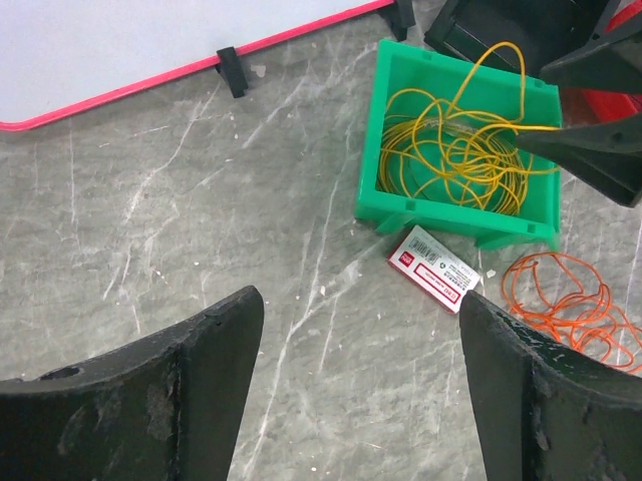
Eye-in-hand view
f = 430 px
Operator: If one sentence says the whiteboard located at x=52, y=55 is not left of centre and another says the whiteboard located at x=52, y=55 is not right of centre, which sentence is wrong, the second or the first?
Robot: the first
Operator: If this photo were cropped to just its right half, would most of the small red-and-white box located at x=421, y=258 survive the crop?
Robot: yes
